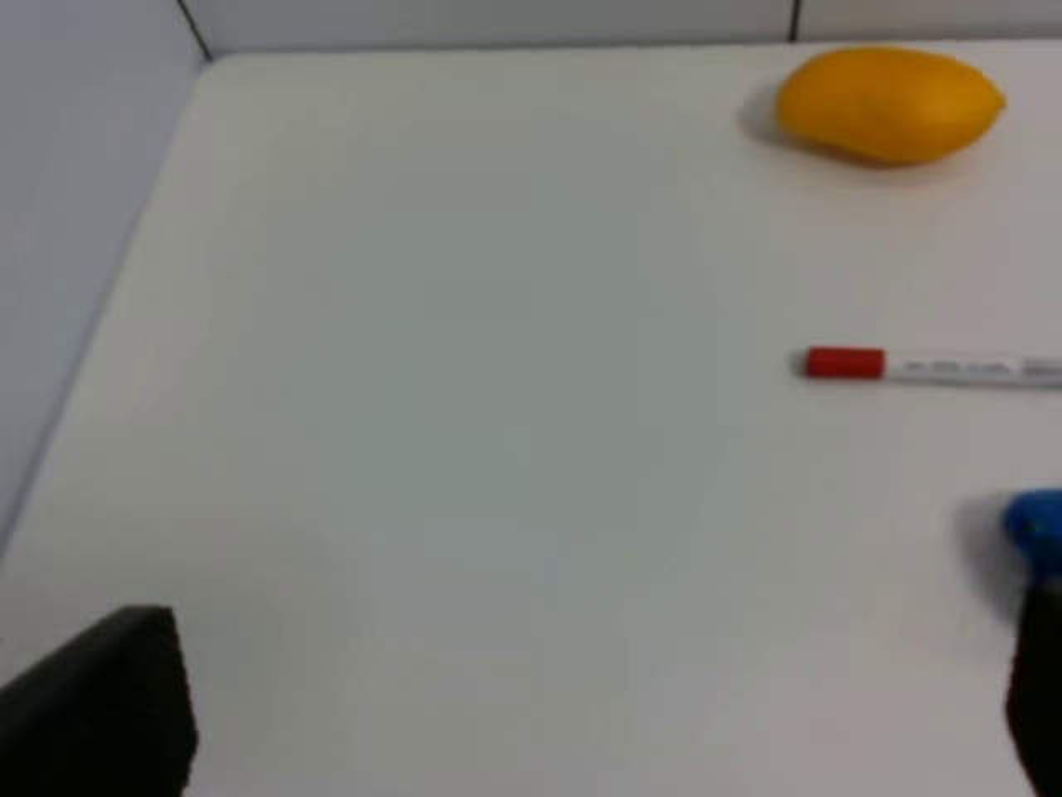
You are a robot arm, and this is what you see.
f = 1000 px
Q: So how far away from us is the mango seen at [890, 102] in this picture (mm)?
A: I'd say 547 mm.
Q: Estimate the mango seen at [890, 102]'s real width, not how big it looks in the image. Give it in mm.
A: 67 mm, roughly.
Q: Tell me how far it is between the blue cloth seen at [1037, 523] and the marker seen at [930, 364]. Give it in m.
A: That's roughly 0.099 m.
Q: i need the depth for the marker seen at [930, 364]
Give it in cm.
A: Roughly 51.1 cm from the viewpoint.
